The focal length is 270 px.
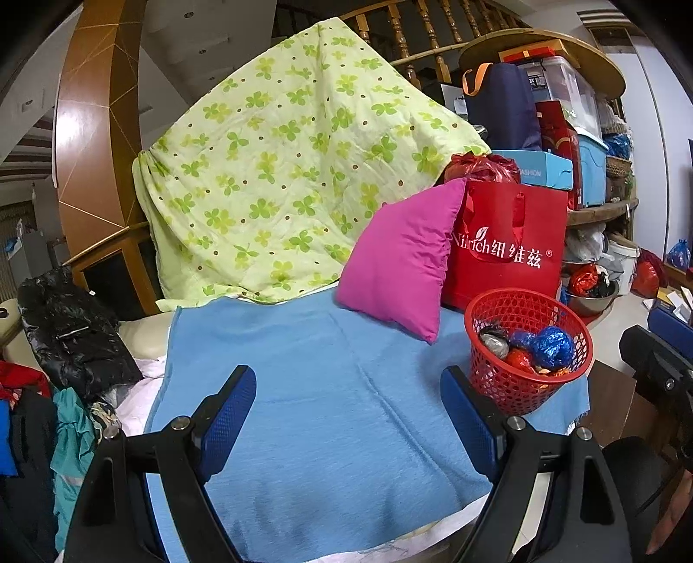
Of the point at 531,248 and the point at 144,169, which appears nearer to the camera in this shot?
the point at 531,248

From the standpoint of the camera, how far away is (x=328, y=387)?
0.520 m

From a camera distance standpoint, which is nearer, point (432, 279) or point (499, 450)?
point (499, 450)

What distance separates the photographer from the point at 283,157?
109.6cm

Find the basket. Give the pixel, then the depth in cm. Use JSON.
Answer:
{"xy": [526, 368], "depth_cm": 30.8}

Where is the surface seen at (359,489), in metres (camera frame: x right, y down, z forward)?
(0.023, 0.283, 0.309)

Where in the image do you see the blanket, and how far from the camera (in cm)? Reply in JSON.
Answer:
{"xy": [329, 416], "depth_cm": 45.1}

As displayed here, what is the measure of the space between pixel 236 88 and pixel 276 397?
1.357 metres

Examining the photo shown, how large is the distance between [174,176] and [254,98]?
537mm

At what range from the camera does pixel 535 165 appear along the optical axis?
58.9 cm

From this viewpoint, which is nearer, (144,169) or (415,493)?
(415,493)

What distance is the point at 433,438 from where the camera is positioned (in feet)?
1.197

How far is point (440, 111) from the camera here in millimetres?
774

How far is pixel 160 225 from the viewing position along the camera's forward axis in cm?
98.6

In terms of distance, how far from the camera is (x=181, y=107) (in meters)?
2.809

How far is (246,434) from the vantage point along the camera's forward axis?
43.1 centimetres

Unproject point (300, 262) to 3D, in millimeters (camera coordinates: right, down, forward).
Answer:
(-182, -138, 1116)

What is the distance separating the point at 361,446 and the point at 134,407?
2.042ft

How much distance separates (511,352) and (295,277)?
89.1cm
